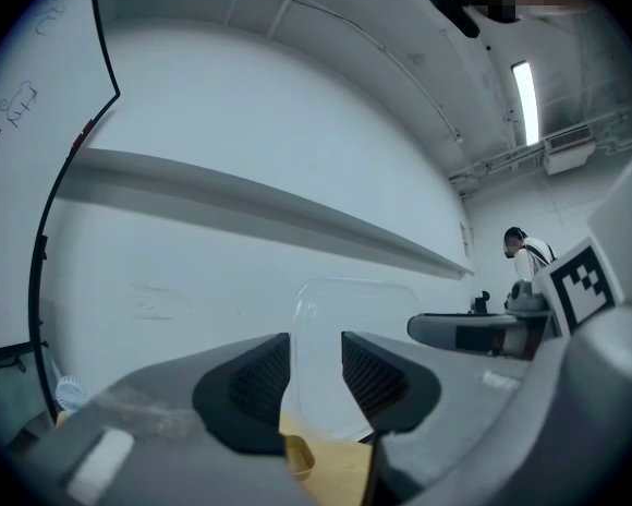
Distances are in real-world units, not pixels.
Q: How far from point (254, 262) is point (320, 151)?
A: 60 centimeters
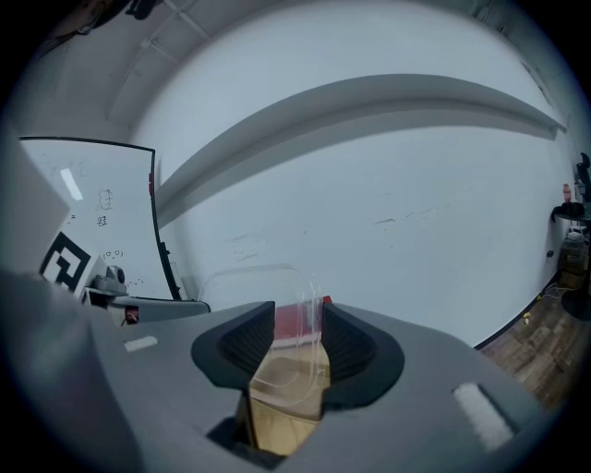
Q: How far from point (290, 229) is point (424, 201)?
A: 54 centimeters
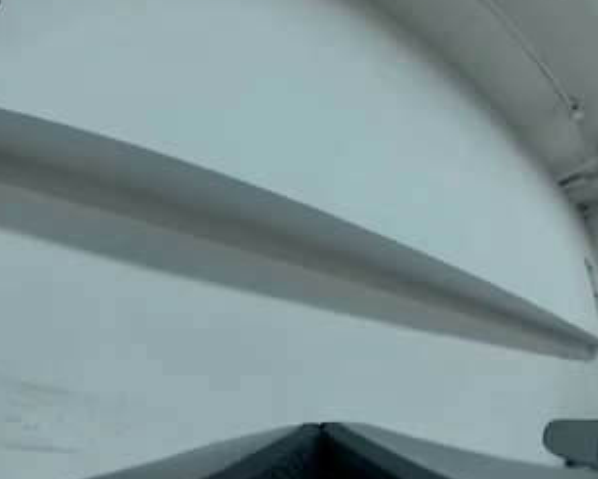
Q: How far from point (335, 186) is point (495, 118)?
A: 188 centimeters
